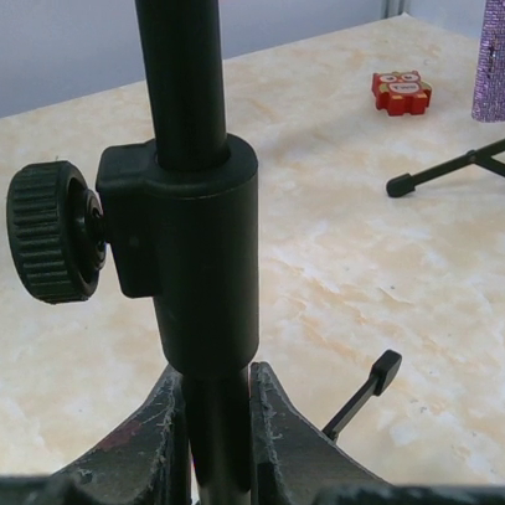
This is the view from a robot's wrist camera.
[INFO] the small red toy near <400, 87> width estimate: 58 mm
